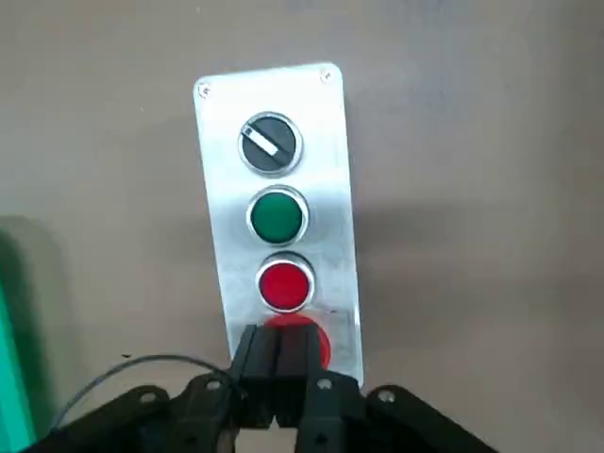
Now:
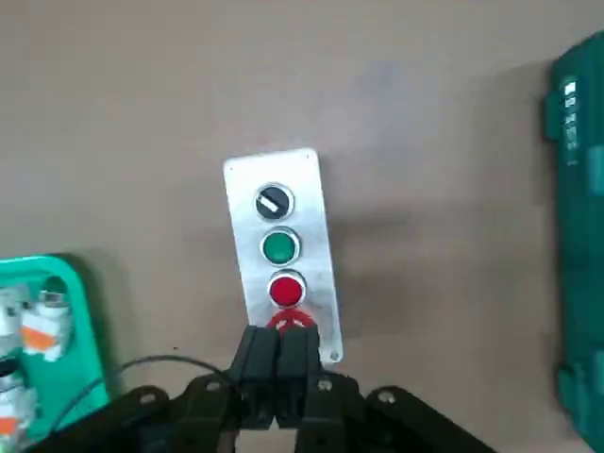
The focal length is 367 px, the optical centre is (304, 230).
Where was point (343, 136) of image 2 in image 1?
[372, 70]
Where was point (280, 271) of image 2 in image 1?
[278, 254]
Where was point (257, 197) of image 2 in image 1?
[244, 131]
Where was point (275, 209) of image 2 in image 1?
[272, 151]
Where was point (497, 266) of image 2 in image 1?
[575, 263]
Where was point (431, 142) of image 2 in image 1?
[496, 84]
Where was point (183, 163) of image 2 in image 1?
[145, 101]
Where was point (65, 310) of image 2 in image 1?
out of view
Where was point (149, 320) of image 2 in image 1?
[93, 319]
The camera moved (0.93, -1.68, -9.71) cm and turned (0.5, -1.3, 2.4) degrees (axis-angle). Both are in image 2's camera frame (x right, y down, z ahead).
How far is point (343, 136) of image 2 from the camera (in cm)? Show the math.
Match in image 1: (372, 70)
Lens distortion: small
Corrected for the turn = (372, 70) rotated by (-0.5, 1.3, -2.4) degrees = (374, 70)
Parallax in y = 70 - 136 = -66 px
Pixels from centre = 70 - 230 = -160 px
Depth = (focal length × move down - pixels from centre × move ahead) / parallax = (367 × (-1.68) - (-160) × (-9.71)) / (-66) = (-616.56 - 1553.6) / (-66) = -2170.16 / (-66) = 32.9 cm
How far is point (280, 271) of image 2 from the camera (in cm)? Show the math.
Match in image 1: (278, 254)
Lens distortion: small
Corrected for the turn = (278, 254) rotated by (-0.5, 1.3, -2.4) degrees = (287, 258)
Parallax in y = 258 - 271 = -13 px
Pixels from centre = 258 - 230 = 28 px
Depth = (focal length × move down - pixels from centre × move ahead) / parallax = (367 × (-1.68) - 28 × (-9.71)) / (-13) = (-616.56 - (-271.88)) / (-13) = -344.68 / (-13) = 26.5 cm
